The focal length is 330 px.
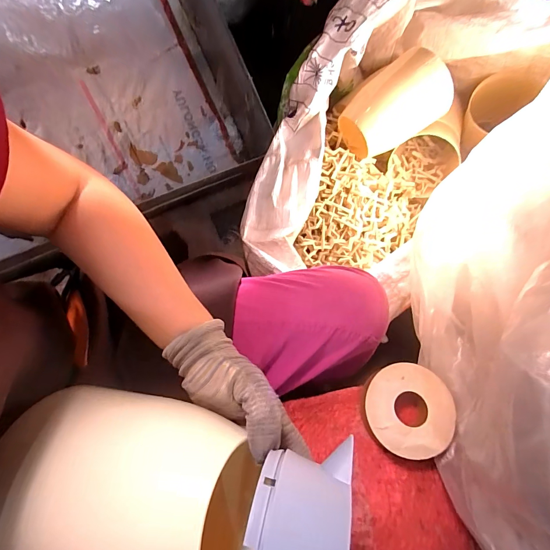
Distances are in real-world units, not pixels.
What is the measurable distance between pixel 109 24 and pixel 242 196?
1.589 ft

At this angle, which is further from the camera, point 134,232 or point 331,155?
point 331,155

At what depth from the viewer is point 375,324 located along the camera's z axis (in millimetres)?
365

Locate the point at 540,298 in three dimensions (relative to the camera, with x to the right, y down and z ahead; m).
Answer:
(0.205, 0.018, 0.253)

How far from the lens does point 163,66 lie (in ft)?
2.530

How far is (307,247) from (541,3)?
55.9cm

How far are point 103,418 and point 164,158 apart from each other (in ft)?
2.145

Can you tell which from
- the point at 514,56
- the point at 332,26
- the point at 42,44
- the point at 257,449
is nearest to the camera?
the point at 257,449

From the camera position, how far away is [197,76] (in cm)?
80.8

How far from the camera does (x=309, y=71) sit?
58.4 centimetres

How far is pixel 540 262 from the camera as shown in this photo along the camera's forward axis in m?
0.288

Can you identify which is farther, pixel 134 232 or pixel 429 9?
pixel 429 9

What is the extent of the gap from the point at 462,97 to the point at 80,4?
916mm

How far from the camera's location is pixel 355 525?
356mm

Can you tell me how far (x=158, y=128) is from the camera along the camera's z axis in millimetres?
769

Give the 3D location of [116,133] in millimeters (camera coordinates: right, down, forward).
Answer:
(-353, -315, 734)

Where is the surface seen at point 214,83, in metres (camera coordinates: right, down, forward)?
(-0.151, -0.482, 0.825)

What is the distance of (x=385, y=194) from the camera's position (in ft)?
2.315

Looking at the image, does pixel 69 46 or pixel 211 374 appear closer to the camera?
pixel 211 374

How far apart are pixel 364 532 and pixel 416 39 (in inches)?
34.19

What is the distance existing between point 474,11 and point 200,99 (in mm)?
586

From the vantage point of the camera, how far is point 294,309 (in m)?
0.364

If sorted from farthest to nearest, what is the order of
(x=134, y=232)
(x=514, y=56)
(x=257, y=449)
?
(x=514, y=56), (x=134, y=232), (x=257, y=449)
